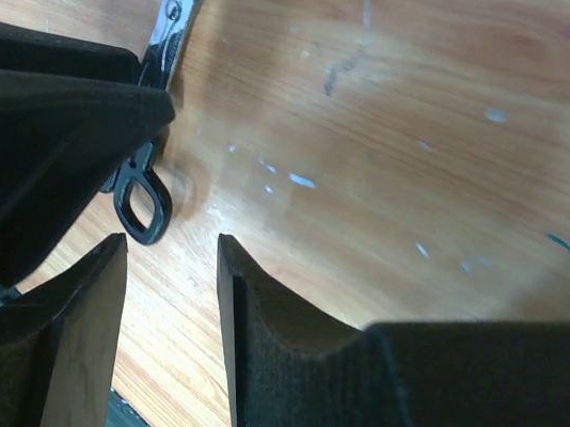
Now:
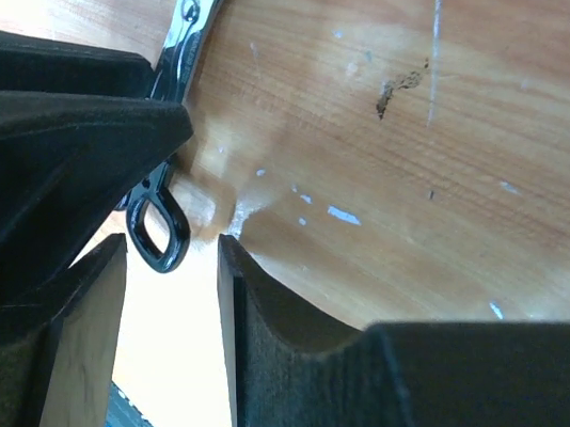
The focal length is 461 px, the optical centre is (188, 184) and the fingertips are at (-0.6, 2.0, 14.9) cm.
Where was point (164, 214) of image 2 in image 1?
[150, 192]
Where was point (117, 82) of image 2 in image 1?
[110, 73]
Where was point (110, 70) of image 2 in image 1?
[104, 62]
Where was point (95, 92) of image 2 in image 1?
[94, 77]
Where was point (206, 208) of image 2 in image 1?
[186, 185]
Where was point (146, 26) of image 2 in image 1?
[134, 25]
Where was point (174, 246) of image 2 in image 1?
[158, 219]
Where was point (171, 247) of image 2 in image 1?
[154, 223]
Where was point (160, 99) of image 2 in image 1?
[147, 86]
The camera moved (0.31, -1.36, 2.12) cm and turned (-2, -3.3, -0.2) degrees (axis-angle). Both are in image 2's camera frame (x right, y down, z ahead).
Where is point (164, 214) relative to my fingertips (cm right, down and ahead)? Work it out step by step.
In image 1: (150, 192)
Lens distortion: small
With the camera's turn undone = (150, 192) rotated by (2, 3.3, 0.2) degrees = (177, 176)
Parallax in y = 176 - 214 = -38 px
Pixels from centre = 176 - 184 = -8 px
Depth = (focal length · move down - pixels from centre · move ahead) / parallax = (461 · (-1.36) - (-8) · 2.12) / (-38) = (-626.96 - (-16.96)) / (-38) = -610 / (-38) = 16.1 cm
Right of the camera = (x - centre x) · depth / focal length = (164 - 188) · 16.1 / 461 = -0.8 cm
Down from the camera = (y - centre y) · depth / focal length = (214 - 184) · 16.1 / 461 = 1.0 cm
From the fingertips = (right, down, depth) - fingertips = (-0.8, 1.0, 16.1) - (-0.6, 2.0, 14.9) = (-0.2, -1.0, 1.2) cm
Between the fingers? maybe
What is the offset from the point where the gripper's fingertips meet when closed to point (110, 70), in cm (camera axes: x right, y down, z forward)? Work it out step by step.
In image 1: (104, 62)
Lens distortion: small
With the camera's turn undone = (104, 62) rotated by (2, 3.3, 0.2) degrees = (131, 46)
Parallax in y = 46 - 70 = -24 px
Pixels from centre = 46 - 184 = -138 px
Depth = (focal length · move down - pixels from centre · move ahead) / parallax = (461 · (-1.36) - (-138) · 2.12) / (-24) = (-626.96 - (-292.56)) / (-24) = -334.4 / (-24) = 13.9 cm
Right of the camera = (x - centre x) · depth / focal length = (110 - 188) · 13.9 / 461 = -2.4 cm
Down from the camera = (y - centre y) · depth / focal length = (70 - 184) · 13.9 / 461 = -3.4 cm
From the fingertips = (right, down, depth) - fingertips = (-2.4, -3.4, 13.9) - (-0.6, 2.0, 14.9) = (-1.8, -5.4, -1.0) cm
Between the fingers? no
